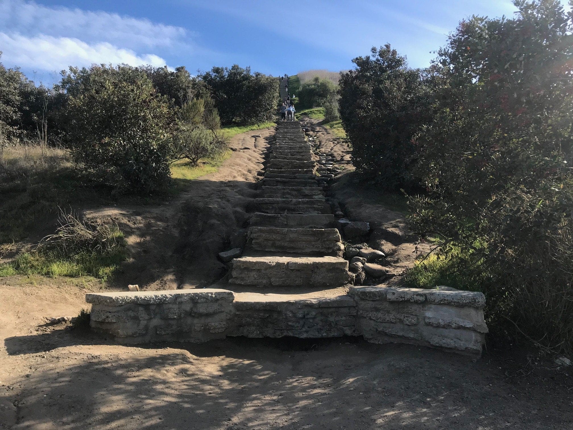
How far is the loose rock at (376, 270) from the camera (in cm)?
622.7
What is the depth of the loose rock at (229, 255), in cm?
681.6
